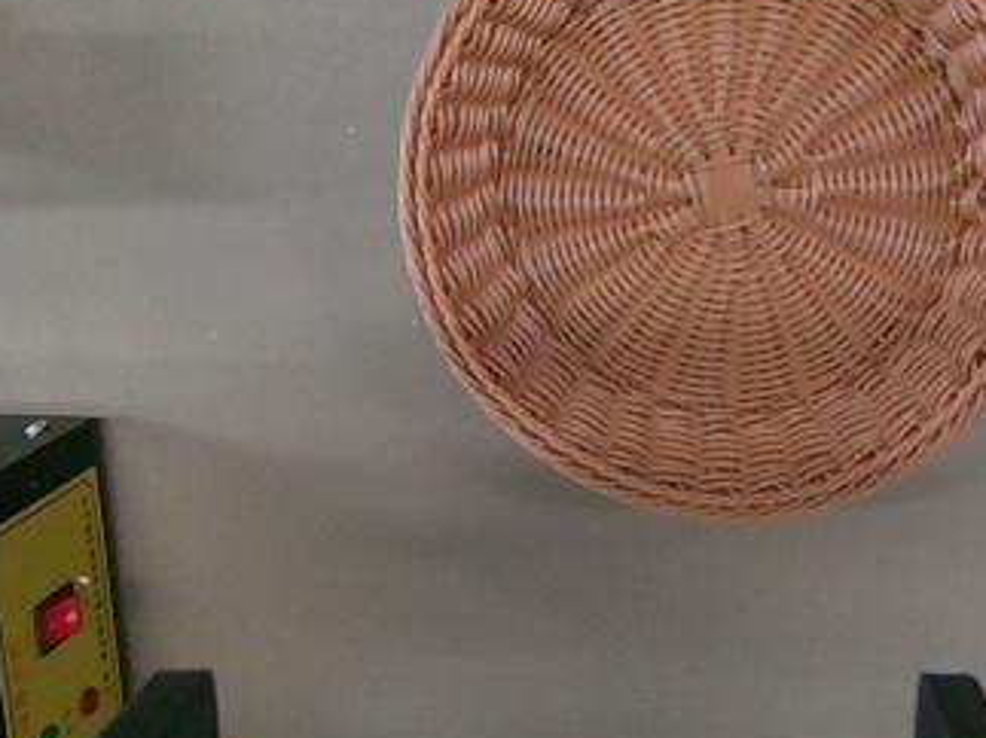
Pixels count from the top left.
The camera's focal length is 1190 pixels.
Operator: Where does the basket at (734,175) lie vertically with respect to the gripper's line of approach, according to the wrist camera, in cm? Answer in JSON. Use signs: + is down.
Robot: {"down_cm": -5.0}
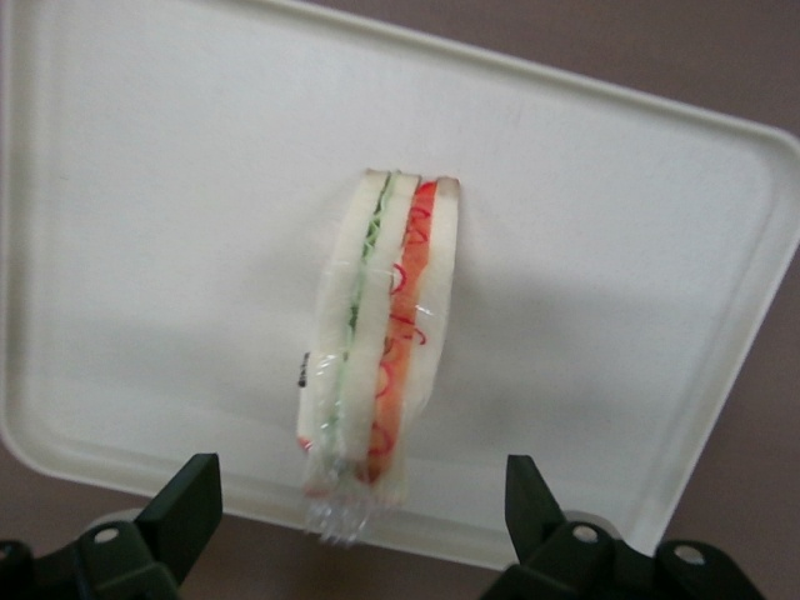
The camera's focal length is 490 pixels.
Operator: Where does the tray at (150,249) lie vertically with respect to the gripper's line of approach, according to the wrist camera, in cm? Answer in JSON. Use signs: + is down.
Robot: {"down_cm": -6.7}
